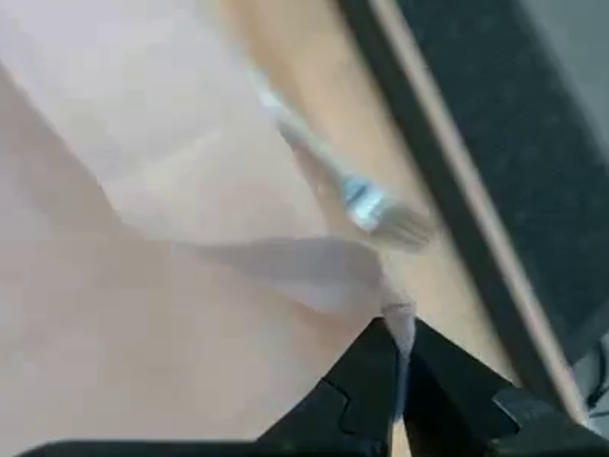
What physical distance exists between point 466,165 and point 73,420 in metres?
0.303

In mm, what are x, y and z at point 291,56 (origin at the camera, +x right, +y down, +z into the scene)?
(-8, -117, 346)

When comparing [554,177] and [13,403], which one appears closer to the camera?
[13,403]

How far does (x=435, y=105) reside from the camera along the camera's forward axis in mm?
360

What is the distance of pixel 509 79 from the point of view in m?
0.654

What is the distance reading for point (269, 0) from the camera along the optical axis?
347mm

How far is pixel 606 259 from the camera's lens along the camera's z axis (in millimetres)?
657

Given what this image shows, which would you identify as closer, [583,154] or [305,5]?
[305,5]

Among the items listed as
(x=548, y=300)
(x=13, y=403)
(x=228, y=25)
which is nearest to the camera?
(x=13, y=403)

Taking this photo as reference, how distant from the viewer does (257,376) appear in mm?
312

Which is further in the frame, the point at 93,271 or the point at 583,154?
the point at 583,154

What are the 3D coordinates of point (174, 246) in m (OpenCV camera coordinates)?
(-0.078, 0.012, 0.311)

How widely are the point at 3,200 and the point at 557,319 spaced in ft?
2.020

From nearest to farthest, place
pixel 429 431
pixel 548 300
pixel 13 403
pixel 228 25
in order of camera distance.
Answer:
pixel 429 431 → pixel 13 403 → pixel 228 25 → pixel 548 300

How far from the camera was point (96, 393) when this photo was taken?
11.39 inches

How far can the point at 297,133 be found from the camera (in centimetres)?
33.8

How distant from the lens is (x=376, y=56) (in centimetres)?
35.6

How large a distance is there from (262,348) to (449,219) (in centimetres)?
16.2

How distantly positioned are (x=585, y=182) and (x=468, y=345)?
1.447 ft

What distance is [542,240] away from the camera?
0.633m

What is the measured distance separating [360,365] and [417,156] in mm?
298

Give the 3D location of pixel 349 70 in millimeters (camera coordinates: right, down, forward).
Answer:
(33, -112, 356)

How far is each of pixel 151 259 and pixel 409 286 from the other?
0.172 metres
